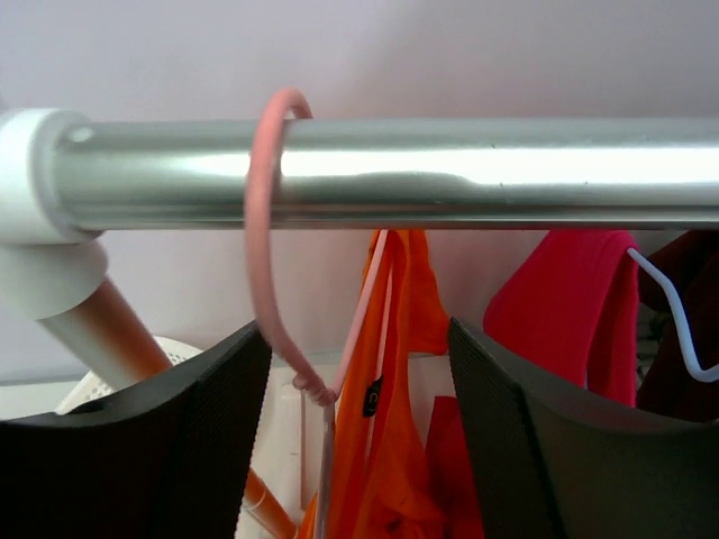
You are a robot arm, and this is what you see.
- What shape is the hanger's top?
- It is a curved hook.
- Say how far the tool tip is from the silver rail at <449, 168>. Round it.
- 3 inches
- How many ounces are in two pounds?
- There are 32 ounces in two pounds.
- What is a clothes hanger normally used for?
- It is used for hanging up clothes, such as on a rail.
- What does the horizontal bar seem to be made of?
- It seems to be made of shiny metal.
